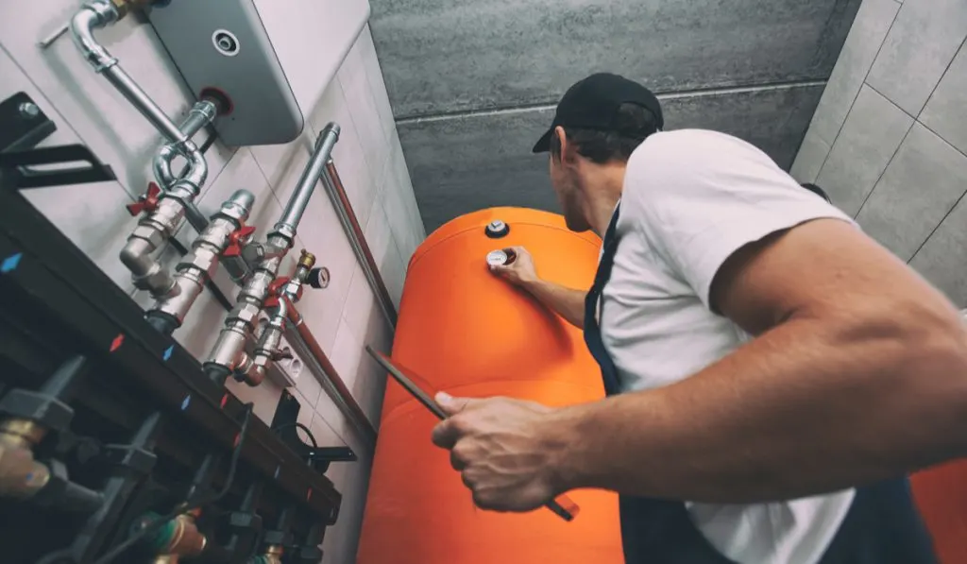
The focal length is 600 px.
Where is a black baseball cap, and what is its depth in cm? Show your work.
Location: (601, 107)
Edges: (534, 145), (653, 94)
Size in the image = sqrt((653 - 534)^2 + (145 - 94)^2) = 129 px
Physical size ≈ 24.0 cm
Depth = focal length * physical size / size in the image = 600 * 24.0 / 129 = 111.6 cm
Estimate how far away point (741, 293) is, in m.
0.63
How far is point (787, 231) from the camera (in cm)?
60.9
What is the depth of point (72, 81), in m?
0.75
